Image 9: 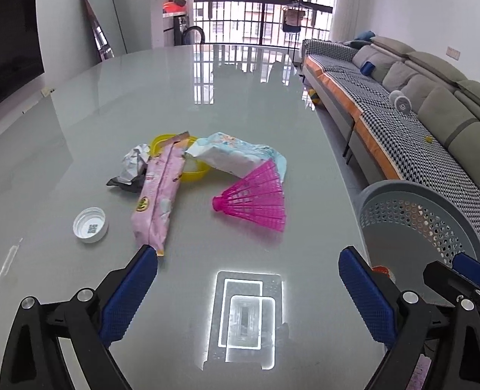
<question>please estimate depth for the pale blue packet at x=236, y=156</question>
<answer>About 22.9 cm.</answer>
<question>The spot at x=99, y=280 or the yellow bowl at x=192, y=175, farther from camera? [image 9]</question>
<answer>The yellow bowl at x=192, y=175.</answer>
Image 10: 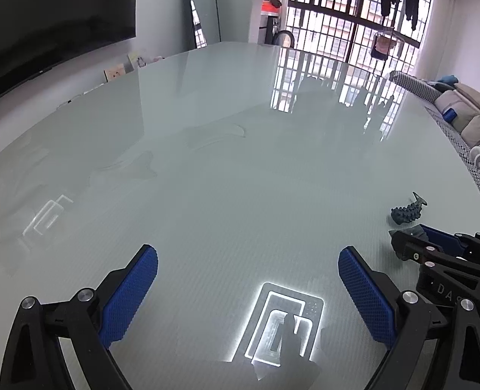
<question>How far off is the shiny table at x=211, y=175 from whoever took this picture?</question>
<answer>About 24.1 cm.</answer>
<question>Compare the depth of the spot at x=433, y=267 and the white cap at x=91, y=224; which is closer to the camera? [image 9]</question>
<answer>The spot at x=433, y=267.</answer>
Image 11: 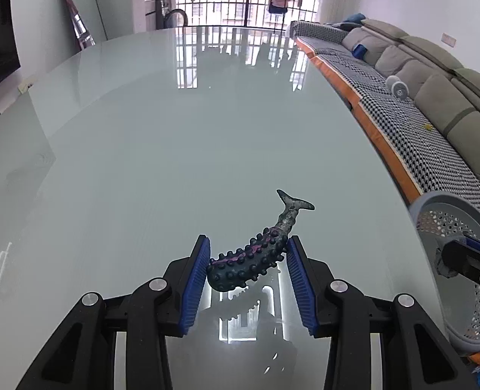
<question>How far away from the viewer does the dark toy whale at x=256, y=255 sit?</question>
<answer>About 11.0 cm.</answer>
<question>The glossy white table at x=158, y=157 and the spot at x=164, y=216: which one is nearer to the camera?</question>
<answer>The spot at x=164, y=216.</answer>
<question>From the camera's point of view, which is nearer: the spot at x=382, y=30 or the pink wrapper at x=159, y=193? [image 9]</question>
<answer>The pink wrapper at x=159, y=193.</answer>
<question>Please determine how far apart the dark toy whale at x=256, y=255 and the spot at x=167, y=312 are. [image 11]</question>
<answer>About 5.4 cm.</answer>
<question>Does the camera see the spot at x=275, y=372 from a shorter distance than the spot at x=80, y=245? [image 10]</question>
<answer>Yes.</answer>
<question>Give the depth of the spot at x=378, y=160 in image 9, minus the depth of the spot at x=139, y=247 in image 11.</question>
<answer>79.1 cm.</answer>
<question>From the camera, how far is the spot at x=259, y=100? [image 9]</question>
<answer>About 42.5 cm.</answer>
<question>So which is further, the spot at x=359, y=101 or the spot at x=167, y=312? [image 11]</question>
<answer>The spot at x=359, y=101.</answer>
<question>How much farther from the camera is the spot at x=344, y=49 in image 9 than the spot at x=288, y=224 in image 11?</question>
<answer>193.9 cm.</answer>
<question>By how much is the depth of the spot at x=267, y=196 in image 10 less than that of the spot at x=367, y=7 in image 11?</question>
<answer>169.0 cm.</answer>
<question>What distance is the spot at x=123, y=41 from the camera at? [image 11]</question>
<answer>About 65.7 cm.</answer>
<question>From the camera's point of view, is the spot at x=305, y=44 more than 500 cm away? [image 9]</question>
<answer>No.</answer>
